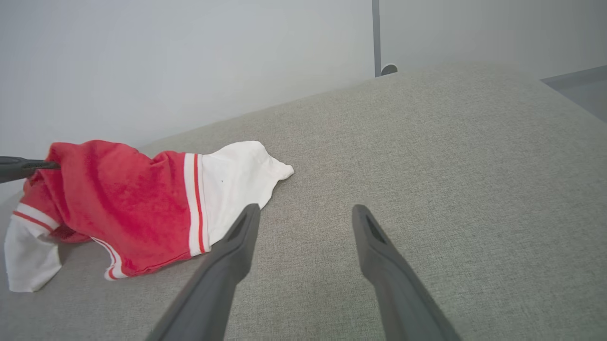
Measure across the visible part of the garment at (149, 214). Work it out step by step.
Physical size ≈ 12.1 cm
Edge pixels: (140, 152), (157, 270)
Size in pixels = √((157 − 140)² + (270 − 152)²) = 119 px
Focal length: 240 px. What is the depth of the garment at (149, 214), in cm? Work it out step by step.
Distance from the camera = focal length × physical size ÷ size in pixels = 240 × 12.1 ÷ 119 = 24.4 cm
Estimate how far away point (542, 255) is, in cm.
16.4
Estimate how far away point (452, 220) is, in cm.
19.4
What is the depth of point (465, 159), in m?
0.232
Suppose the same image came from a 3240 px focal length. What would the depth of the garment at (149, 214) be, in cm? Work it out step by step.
Distance from the camera = focal length × physical size ÷ size in pixels = 3240 × 12.1 ÷ 119 = 329.4 cm
